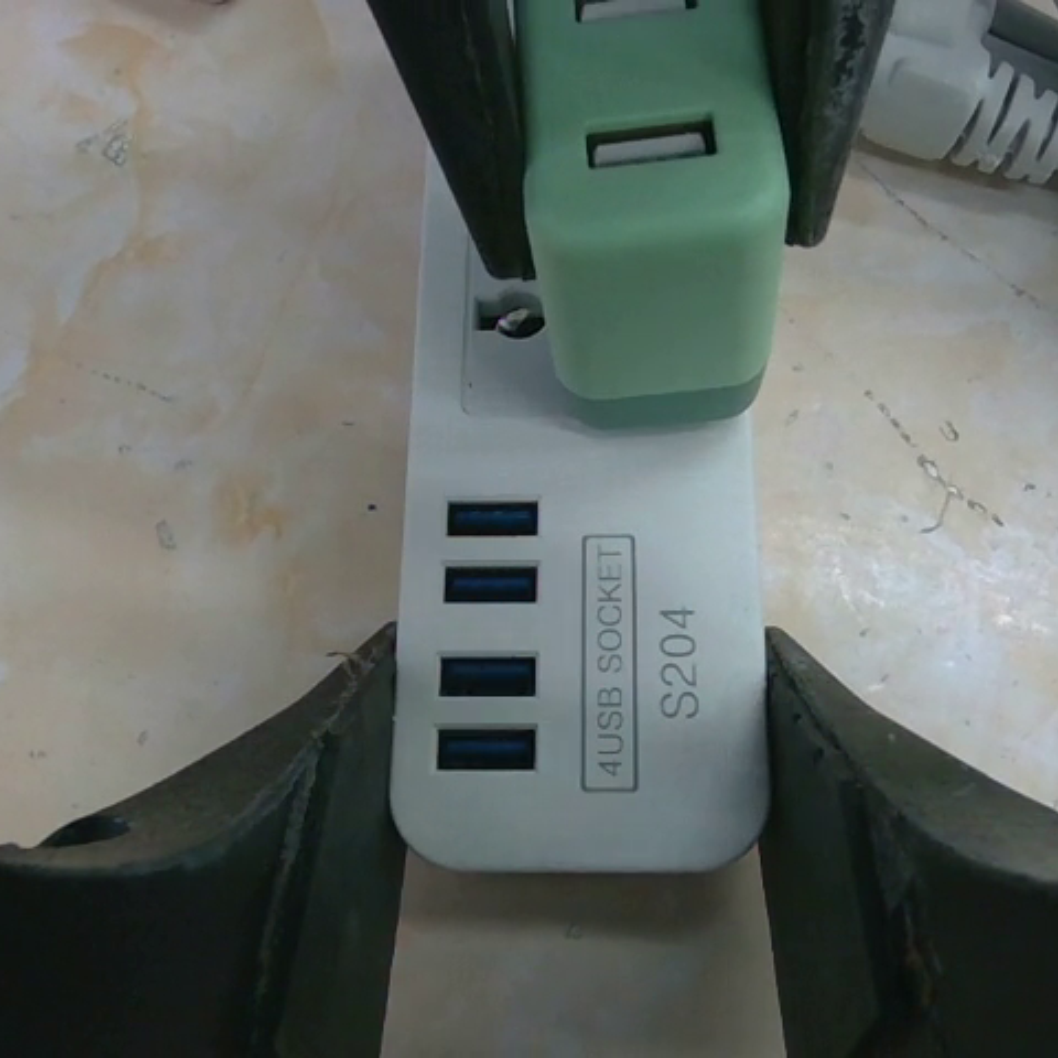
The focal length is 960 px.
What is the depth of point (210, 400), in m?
0.17
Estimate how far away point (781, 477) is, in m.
0.16
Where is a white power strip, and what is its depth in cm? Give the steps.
Position in the image: (578, 695)
Edges: (407, 516), (755, 530)
Apparent size = sqrt((755 - 407)**2 + (530 - 516)**2) = 348 px
Actual size ~ 4.8 cm
Depth = focal length * actual size / apparent size = 960 * 4.8 / 348 = 13.2 cm
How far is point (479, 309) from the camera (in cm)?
14.2
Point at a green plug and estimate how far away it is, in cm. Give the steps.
Position in the image: (655, 175)
Edges: (528, 215), (787, 203)
Apparent size = sqrt((787 - 528)**2 + (215 - 203)**2) = 259 px
Actual size ~ 2.5 cm
Depth = focal length * actual size / apparent size = 960 * 2.5 / 259 = 9.3 cm
